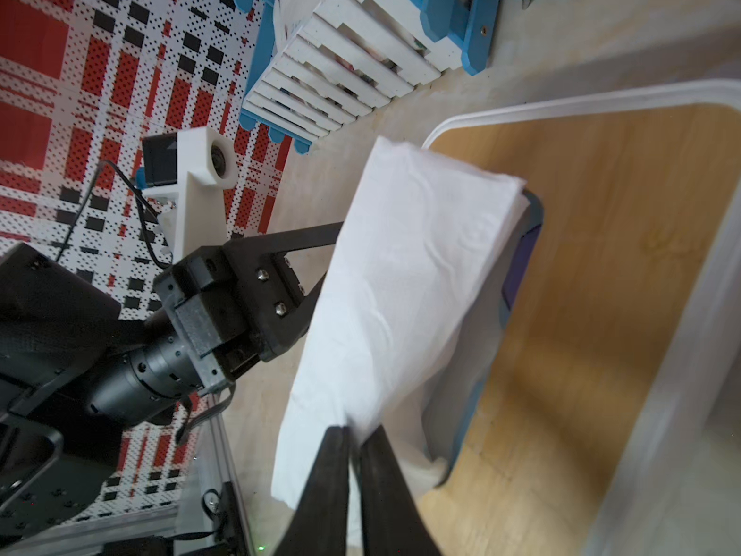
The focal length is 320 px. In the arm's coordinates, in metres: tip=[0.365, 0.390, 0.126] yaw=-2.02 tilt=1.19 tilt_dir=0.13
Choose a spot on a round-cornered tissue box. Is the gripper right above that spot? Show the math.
Round-cornered tissue box: at (628, 96)
Spot straight below the gripper: (461, 445)
Offset right in the picture ≈ 0.081 m
Offset up in the picture ≈ 0.092 m
Picture right, in the arm's axes = (cos(yaw), sin(yaw)) = (cos(-2.02), sin(-2.02)) = (-0.434, -0.901)
Picture up, in the arm's axes = (-sin(yaw), cos(yaw)) = (0.901, -0.434)
Move = offset right · picture right + offset up · picture up = 0.081 · (-0.434, -0.901) + 0.092 · (0.901, -0.434) = (0.048, -0.113) m
Target = tip + move = (0.365, 0.390) + (0.048, -0.113) = (0.413, 0.277) m
Distance to move = √(0.048² + (-0.113)²) = 0.123 m
Lined up (within 0.02 m)? 0.123 ≥ 0.02, so no
